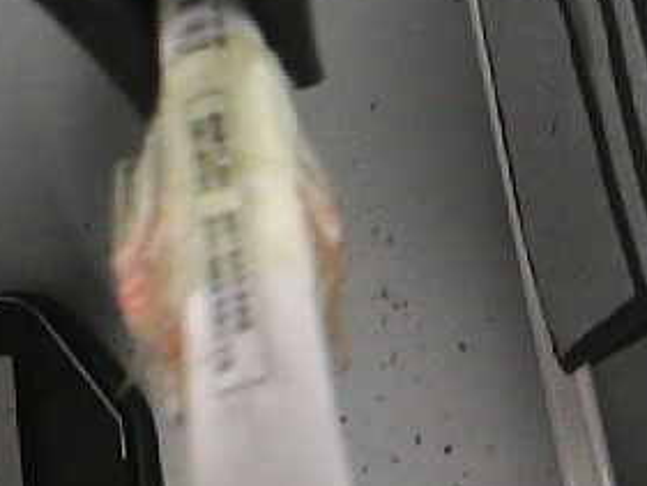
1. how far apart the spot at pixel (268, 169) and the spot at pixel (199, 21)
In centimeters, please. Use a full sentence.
The distance of the spot at pixel (268, 169) from the spot at pixel (199, 21) is about 2.8 centimeters.
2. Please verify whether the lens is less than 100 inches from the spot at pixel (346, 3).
Yes.
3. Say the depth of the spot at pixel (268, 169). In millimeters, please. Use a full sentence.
From the viewpoint of this photo, the spot at pixel (268, 169) is 124 millimeters away.
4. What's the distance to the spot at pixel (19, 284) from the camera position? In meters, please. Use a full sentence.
The range from the camera to the spot at pixel (19, 284) is 1.105 meters.
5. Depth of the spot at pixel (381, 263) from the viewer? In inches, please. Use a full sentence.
The distance from the camera to the spot at pixel (381, 263) is 44.1 inches.
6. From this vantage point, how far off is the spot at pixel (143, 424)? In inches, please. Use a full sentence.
The z-distance from the camera to the spot at pixel (143, 424) is 40.7 inches.
